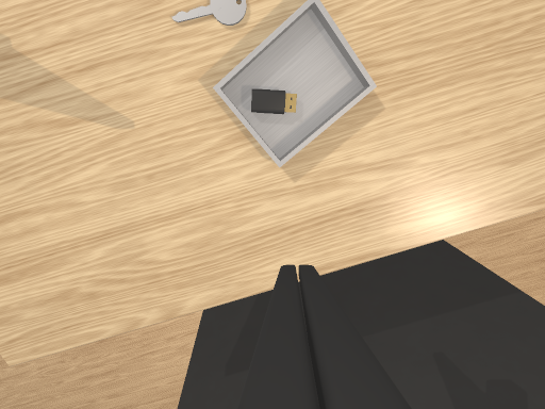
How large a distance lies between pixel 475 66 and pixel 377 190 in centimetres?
12.5

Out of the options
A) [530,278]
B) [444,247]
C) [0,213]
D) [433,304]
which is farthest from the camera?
[530,278]

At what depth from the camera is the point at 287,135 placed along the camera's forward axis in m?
0.245

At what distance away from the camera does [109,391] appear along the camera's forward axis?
48.31 inches

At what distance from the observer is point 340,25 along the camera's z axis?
22.7 centimetres

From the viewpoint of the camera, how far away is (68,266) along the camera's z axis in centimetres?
27.1

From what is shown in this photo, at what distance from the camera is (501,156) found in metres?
0.265

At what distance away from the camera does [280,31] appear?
0.211 m

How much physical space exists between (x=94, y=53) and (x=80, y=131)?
2.39 inches

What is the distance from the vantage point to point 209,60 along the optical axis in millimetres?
228

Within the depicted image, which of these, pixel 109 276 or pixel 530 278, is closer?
pixel 109 276

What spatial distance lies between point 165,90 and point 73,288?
0.666 ft

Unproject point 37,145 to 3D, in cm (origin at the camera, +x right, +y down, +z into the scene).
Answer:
(-19.1, -4.8, 23.9)

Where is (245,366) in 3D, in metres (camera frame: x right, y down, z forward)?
(-0.060, 0.358, 0.648)

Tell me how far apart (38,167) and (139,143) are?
87mm

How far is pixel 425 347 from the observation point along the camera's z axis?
0.564 meters

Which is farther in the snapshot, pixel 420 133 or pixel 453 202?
pixel 453 202
